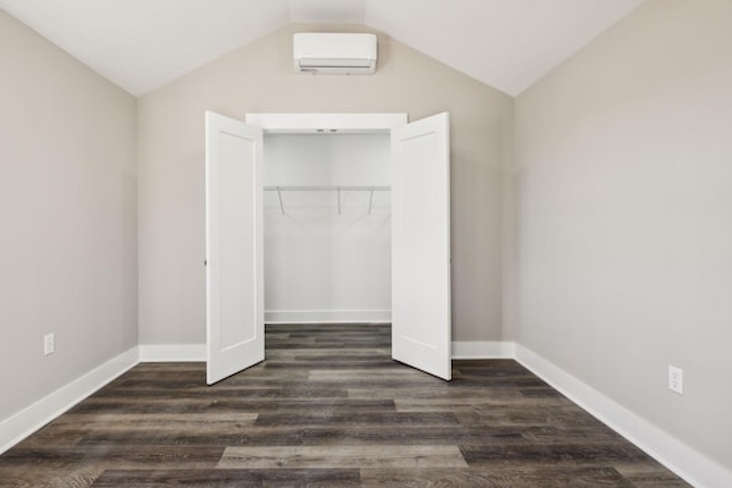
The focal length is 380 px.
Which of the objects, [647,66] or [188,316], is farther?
[188,316]

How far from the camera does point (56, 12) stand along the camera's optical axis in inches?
79.9

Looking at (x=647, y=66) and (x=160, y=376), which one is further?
(x=160, y=376)

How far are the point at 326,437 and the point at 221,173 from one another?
1993 mm

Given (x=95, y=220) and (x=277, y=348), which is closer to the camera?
(x=95, y=220)

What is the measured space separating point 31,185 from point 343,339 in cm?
284

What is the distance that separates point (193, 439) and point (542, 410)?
207 centimetres

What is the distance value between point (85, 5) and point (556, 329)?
3686 mm

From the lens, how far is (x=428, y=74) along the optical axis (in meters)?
3.33

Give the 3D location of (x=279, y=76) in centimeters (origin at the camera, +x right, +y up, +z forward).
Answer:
(-76, 148, 325)

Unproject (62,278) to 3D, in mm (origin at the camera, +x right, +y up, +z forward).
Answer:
(-1930, -217, 2314)

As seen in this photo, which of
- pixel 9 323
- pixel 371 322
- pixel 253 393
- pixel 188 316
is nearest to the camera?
pixel 9 323

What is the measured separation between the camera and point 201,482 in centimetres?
172

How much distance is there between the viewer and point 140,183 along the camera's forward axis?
318cm

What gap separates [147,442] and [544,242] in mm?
2907

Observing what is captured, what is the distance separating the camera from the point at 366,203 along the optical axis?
4.74 m

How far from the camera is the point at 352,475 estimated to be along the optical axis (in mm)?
1794

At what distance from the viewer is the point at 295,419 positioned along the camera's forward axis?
7.49 ft

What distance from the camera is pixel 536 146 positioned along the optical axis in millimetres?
3050

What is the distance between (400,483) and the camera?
5.75 ft

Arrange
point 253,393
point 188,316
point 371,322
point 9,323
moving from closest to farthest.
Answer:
point 9,323, point 253,393, point 188,316, point 371,322

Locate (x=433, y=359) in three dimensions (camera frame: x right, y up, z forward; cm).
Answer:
(51, -89, 301)

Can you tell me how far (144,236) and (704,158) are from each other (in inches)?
146
